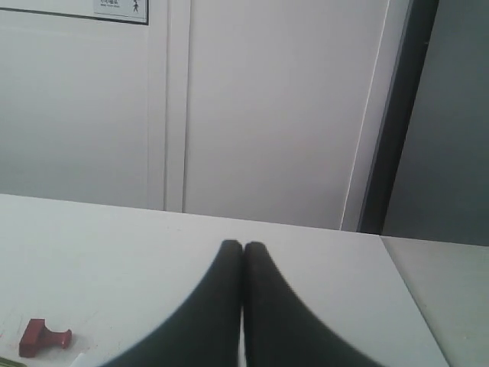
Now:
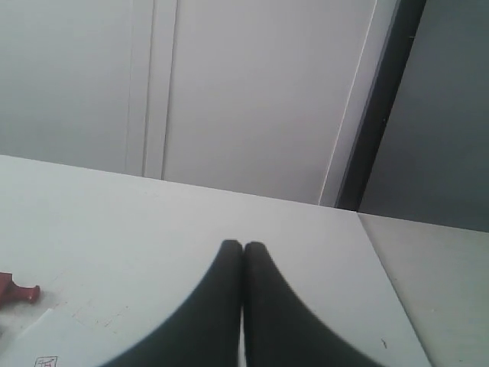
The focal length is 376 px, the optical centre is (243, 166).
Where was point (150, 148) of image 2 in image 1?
[170, 182]
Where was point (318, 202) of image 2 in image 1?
[340, 228]
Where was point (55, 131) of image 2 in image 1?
[79, 171]
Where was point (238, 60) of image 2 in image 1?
[250, 92]
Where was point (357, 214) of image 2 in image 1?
[380, 237]
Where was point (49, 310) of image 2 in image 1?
[81, 354]
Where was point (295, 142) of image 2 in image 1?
[312, 168]
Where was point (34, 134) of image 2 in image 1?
[60, 176]
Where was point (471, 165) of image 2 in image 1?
out of view
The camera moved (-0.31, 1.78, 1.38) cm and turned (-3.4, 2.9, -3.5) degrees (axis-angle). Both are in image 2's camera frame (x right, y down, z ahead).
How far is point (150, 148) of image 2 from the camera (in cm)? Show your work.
Same point in image 1: (170, 182)
Lens distortion: small
With the camera's turn undone = (170, 182) rotated by (3.4, -2.9, 3.5) degrees = (150, 155)
Shift in y = 155 − 148 = 7 px, too small to triangulate
Estimated depth ≈ 101.0 cm
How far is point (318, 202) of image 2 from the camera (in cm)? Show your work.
Same point in image 1: (340, 228)
Lens distortion: small
With the camera's turn undone = (340, 228) rotated by (3.4, -2.9, 3.5) degrees = (316, 210)
Shift in y = 210 − 202 = 8 px, too small to triangulate
Estimated depth ≈ 103.2 cm
